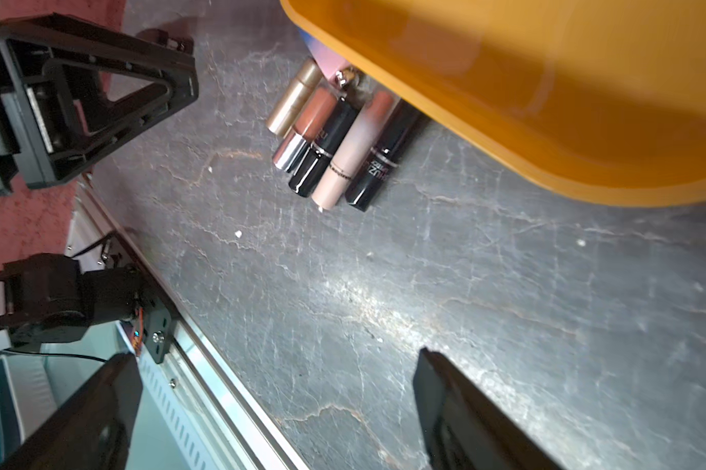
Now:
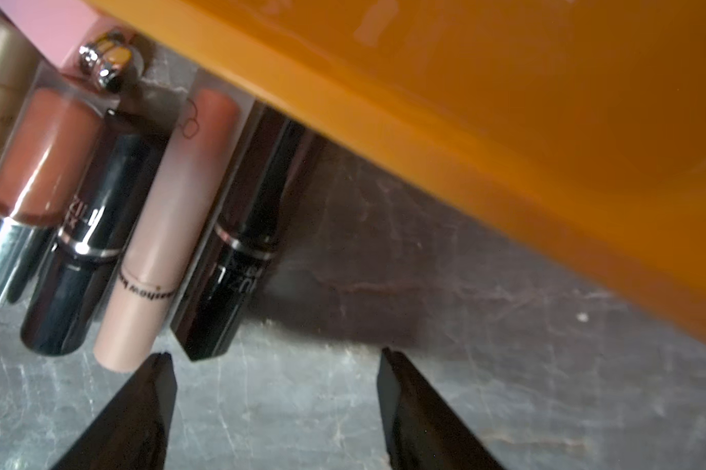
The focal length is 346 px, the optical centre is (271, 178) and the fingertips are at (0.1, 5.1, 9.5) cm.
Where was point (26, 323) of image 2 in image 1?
[291, 181]
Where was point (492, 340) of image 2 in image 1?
[515, 245]
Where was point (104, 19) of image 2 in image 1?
[347, 63]
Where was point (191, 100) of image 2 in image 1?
[373, 94]
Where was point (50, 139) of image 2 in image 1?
[319, 106]
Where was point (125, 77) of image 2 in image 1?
[350, 85]
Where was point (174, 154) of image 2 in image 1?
[361, 115]
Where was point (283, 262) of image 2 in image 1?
[401, 178]
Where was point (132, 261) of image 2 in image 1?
[337, 159]
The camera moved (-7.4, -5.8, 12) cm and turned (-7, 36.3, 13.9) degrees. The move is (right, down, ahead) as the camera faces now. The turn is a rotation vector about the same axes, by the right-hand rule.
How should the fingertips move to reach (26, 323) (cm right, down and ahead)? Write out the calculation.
In image 1: (291, 181)
Lens distortion: small
Without the rotation = (291, 181) rotated by (7, -36.3, -13.9) degrees = (42, 159)
Parallax in y = 159 - 323 = -164 px
Pixels from centre = 159 - 178 = -19 px
Depth = (focal length * move down - pixels from centre * move ahead) / parallax = (346 * (-5.8) - (-19) * 12) / (-164) = (-2006.8 - (-228)) / (-164) = -1778.8 / (-164) = 10.8 cm
Right of the camera ~ -7.7 cm
Down from the camera ~ 4.3 cm
Offset = (right, down, depth) - fingertips = (-7.7, 4.3, 10.8) - (0.1, 5.1, 9.5) = (-7.8, -0.8, 1.3) cm
Is that point where the fingertips would close? no
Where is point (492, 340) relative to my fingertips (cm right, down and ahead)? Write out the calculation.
In image 1: (515, 245)
Lens distortion: small
Without the rotation = (515, 245) rotated by (7, -36.3, -13.9) degrees = (267, 168)
Parallax in x = 267 - 492 = -225 px
Pixels from centre = 267 - 271 = -4 px
Depth = (focal length * move right - pixels from centre * move ahead) / parallax = (346 * (-7.4) - (-4) * 12) / (-225) = (-2560.4 - (-48)) / (-225) = -2512.4 / (-225) = 11.2 cm
Right of the camera ~ 7.2 cm
Down from the camera ~ 4.9 cm
Offset = (right, down, depth) - fingertips = (7.2, 4.9, 11.2) - (0.1, 5.1, 9.5) = (7.1, -0.2, 1.7) cm
Is that point where the fingertips would close? no
